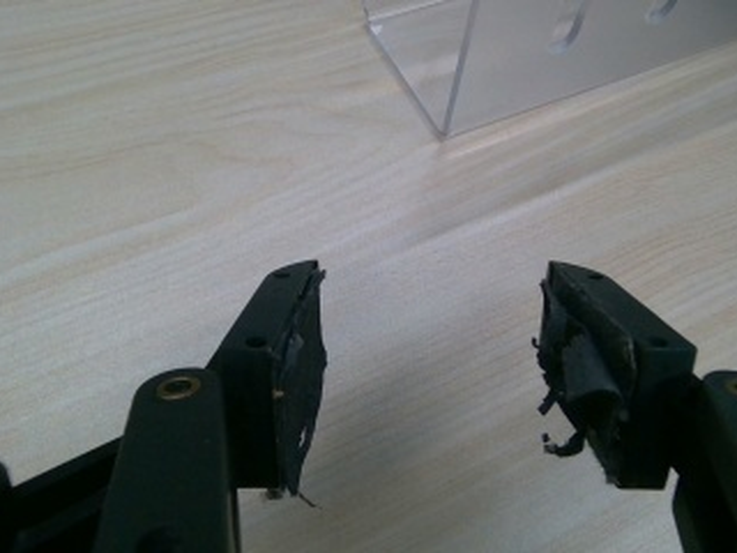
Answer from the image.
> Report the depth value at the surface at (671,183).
about 180 millimetres
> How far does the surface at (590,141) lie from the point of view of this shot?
about 187 millimetres
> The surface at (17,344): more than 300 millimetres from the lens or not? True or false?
false
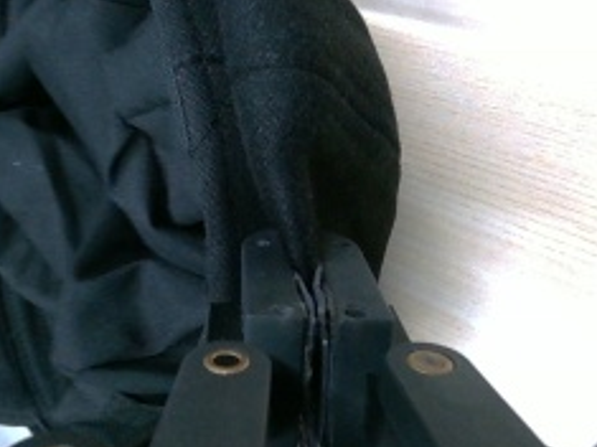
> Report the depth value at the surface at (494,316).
about 176 millimetres
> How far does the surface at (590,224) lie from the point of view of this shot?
about 163 millimetres
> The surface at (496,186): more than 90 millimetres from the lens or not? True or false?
true
